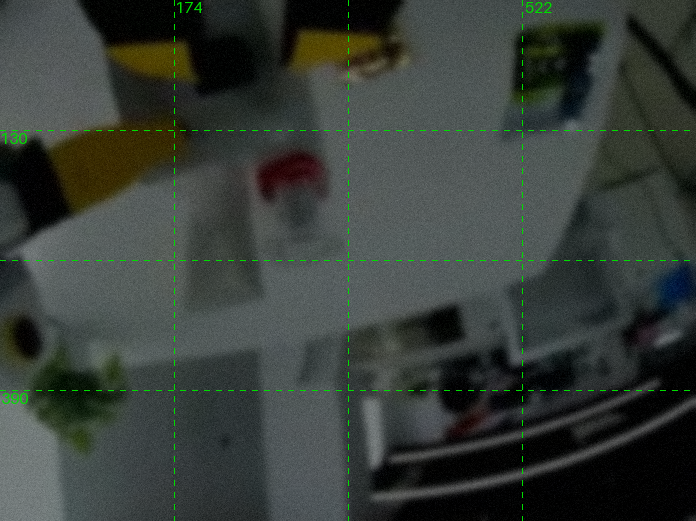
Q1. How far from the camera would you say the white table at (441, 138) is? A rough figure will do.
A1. 38 cm

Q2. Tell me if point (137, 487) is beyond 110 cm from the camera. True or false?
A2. true

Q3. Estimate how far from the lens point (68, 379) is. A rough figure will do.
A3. 82 cm

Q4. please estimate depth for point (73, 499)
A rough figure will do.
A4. 163 cm

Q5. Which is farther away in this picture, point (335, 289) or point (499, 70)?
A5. point (335, 289)

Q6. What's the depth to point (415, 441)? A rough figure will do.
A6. 500 cm

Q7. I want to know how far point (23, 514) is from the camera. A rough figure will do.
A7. 123 cm

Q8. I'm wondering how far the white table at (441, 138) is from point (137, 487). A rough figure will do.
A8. 314 cm

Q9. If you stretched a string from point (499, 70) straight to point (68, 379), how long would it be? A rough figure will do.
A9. 122 cm

